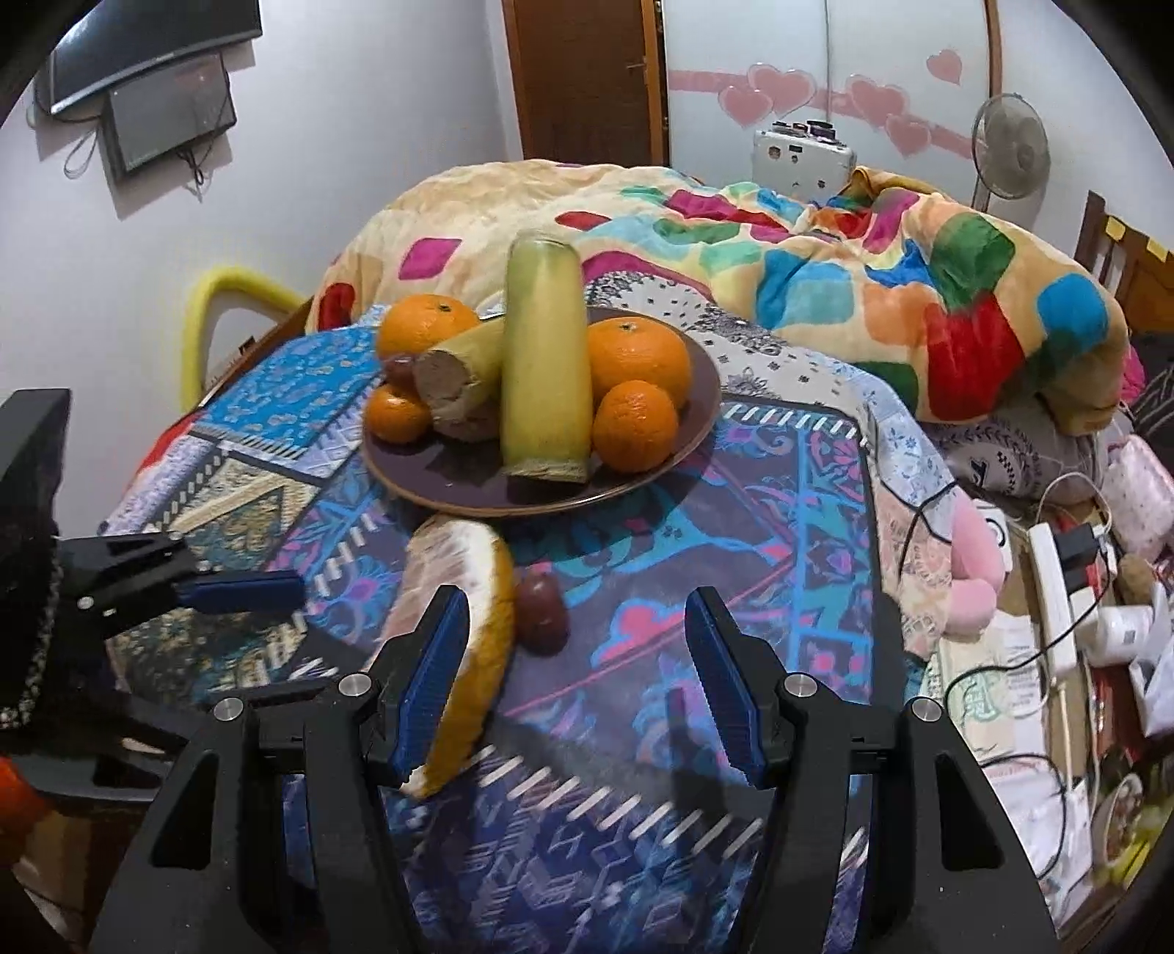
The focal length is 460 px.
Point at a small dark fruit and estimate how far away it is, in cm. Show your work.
Position in the image: (541, 602)
Opposite edges: (516, 611), (568, 611)
Span in the image = 568 - 516 = 52 px
Actual span ≈ 1.8 cm
Distance from the camera = focal length * actual span / span in the image = 460 * 1.8 / 52 = 15.9 cm
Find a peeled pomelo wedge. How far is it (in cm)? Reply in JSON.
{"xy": [478, 573], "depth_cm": 15.3}
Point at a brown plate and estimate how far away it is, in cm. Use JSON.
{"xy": [456, 500], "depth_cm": 18.6}
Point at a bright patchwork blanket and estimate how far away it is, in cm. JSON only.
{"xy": [881, 279], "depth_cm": 42.9}
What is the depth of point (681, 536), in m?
0.184
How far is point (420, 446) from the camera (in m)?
0.228
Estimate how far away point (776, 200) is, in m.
0.762
